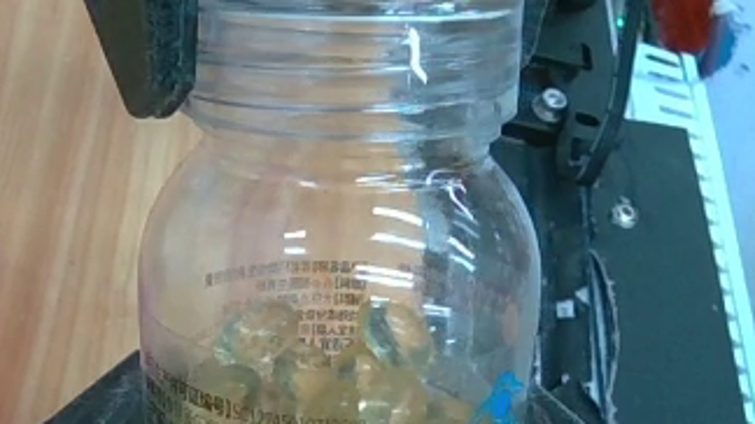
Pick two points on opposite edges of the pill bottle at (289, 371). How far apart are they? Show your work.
Actual size ≈ 4.5 cm
Opposite edges: (145, 371), (527, 371)
Size in pixels = 527 − 145 = 382 px
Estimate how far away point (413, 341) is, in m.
0.10
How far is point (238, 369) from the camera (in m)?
0.10
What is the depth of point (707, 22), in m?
0.42
